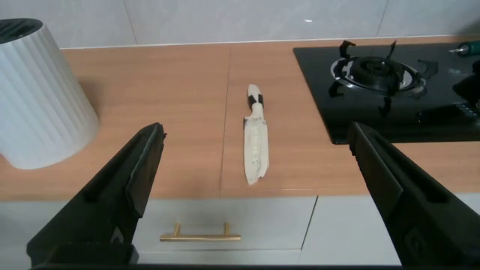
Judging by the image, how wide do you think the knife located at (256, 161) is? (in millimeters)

36 mm.

